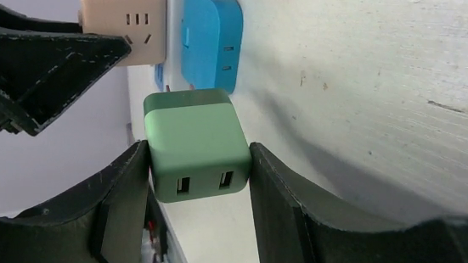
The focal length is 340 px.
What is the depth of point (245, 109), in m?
0.205
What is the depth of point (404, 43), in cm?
9.8
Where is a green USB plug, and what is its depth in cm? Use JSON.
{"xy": [196, 143], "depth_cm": 13.5}
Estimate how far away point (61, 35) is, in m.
0.212
